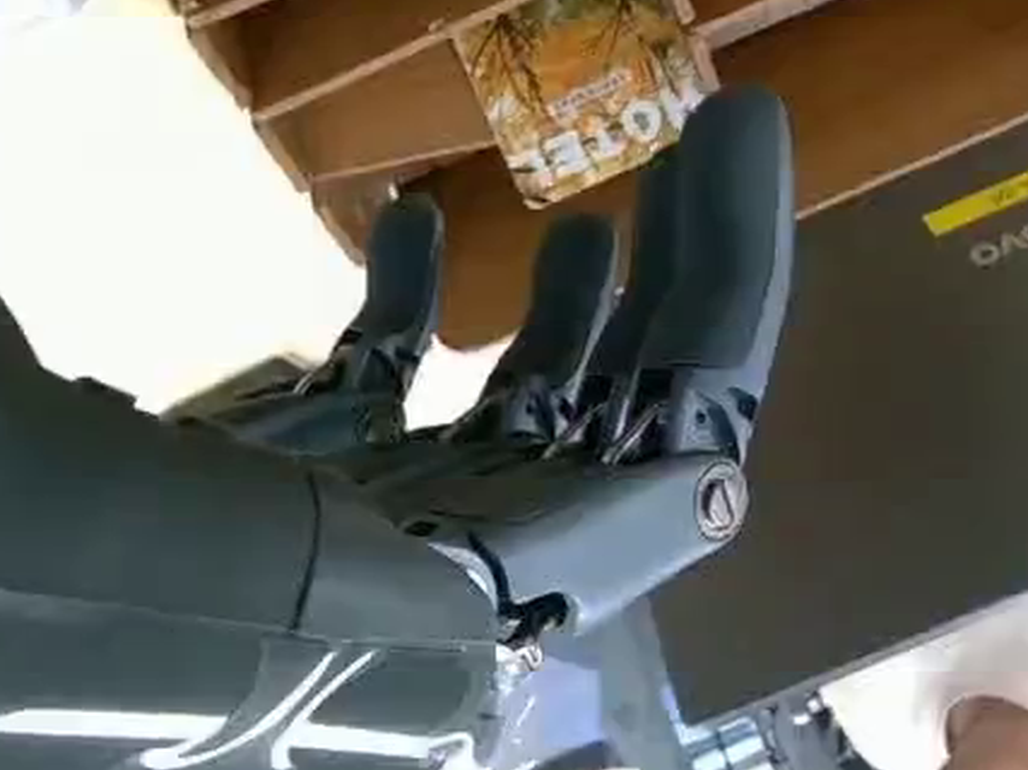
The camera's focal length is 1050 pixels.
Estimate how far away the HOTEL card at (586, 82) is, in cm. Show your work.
Real size ≈ 5.7 cm
Edges: (489, 128), (690, 34)
Size in the image = √((690 − 489)² + (128 − 34)²) = 222 px
Depth = focal length × real size / size in the image = 1050 × 5.7 / 222 = 27.0 cm
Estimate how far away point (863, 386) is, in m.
0.35
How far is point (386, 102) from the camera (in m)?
0.27
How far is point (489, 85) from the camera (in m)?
0.27
